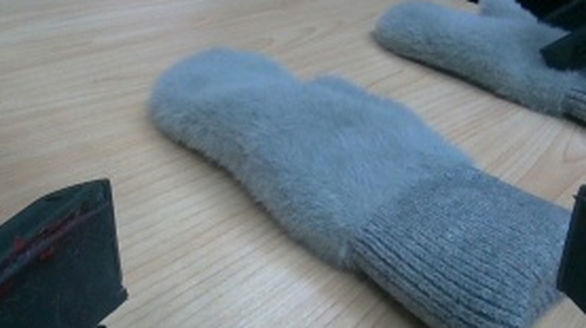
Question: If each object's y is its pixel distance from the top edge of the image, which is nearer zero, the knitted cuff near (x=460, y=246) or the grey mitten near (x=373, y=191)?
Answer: the grey mitten

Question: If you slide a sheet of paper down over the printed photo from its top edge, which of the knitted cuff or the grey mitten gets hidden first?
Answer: the grey mitten

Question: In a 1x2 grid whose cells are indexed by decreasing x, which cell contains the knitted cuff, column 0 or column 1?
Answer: column 0

